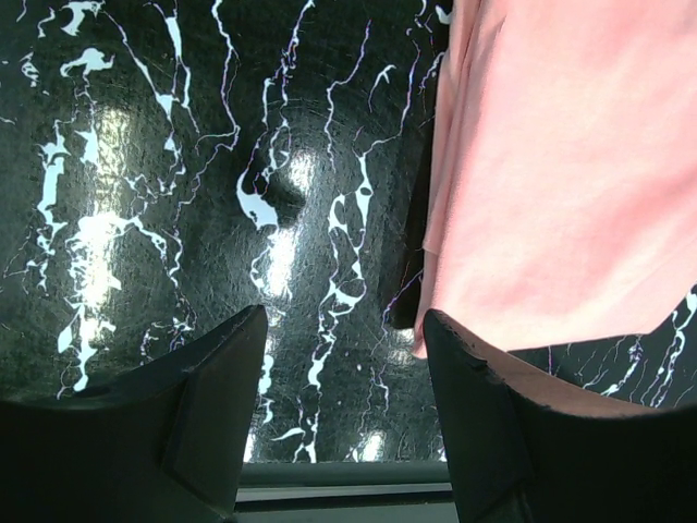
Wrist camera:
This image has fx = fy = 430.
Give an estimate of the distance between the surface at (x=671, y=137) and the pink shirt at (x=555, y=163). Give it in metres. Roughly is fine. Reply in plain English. The 3D distance between the surface at (x=671, y=137) and the pink shirt at (x=555, y=163) comes to 0.09 m.
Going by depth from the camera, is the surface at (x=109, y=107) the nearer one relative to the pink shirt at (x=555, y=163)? yes
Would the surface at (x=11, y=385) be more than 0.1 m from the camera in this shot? yes
